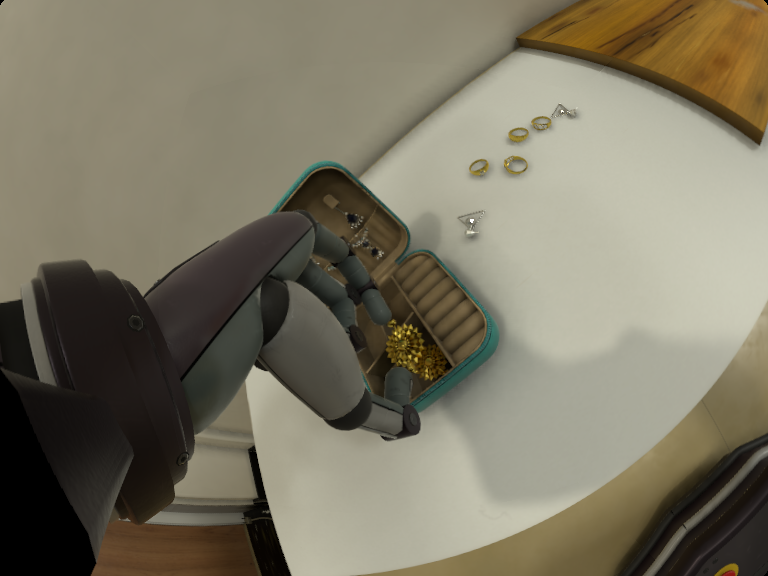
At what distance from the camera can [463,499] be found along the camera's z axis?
0.497 feet

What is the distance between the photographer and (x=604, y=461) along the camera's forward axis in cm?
11.1

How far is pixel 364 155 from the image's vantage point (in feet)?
1.174

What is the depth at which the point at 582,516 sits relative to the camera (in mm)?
328

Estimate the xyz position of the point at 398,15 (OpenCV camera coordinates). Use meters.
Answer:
(0.017, -0.322, 0.231)

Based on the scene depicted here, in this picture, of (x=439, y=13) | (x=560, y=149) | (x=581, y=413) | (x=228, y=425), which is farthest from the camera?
(x=228, y=425)

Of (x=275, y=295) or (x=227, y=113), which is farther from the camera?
(x=227, y=113)

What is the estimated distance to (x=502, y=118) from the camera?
25.9 centimetres

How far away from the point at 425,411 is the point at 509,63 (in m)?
0.440

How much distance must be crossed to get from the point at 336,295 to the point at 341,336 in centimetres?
7.3

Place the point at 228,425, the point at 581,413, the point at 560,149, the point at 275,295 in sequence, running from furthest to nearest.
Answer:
the point at 228,425
the point at 560,149
the point at 581,413
the point at 275,295

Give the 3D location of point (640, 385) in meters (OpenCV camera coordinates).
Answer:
(0.152, 0.058, 0.115)

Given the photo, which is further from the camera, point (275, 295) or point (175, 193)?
point (175, 193)

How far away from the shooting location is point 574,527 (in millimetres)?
326

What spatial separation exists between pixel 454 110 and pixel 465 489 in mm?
398

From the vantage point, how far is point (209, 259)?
71 millimetres

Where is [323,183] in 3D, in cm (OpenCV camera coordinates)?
(-4.4, -7.6, 19.6)

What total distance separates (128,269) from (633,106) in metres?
0.663

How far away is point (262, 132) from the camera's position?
28.6cm

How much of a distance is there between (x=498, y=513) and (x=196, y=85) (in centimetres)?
46.7

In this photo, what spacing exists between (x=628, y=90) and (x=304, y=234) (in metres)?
0.343

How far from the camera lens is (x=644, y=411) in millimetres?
107

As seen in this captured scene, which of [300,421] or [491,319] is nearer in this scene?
[491,319]
